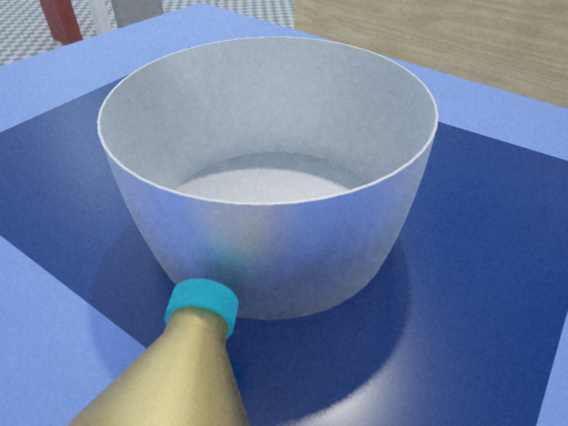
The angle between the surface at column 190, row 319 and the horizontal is 1°.
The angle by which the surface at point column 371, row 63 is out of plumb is 1°.
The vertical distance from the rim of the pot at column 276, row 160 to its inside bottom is 84 millimetres.
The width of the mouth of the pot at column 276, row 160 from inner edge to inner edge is 167 millimetres.
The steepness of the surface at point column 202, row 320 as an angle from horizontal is 22°.
